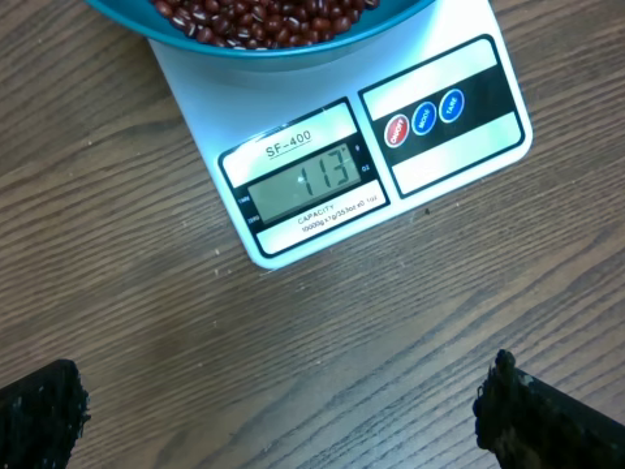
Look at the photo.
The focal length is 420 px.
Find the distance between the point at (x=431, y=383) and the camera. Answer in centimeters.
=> 23.2 centimeters
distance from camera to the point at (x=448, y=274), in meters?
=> 0.229 meters
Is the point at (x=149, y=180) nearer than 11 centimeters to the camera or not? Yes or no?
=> no
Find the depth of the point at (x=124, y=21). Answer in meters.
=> 0.115 meters
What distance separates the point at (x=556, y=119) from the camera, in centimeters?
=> 22.8 centimeters
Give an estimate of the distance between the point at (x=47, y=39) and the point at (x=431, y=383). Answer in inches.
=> 10.8 inches
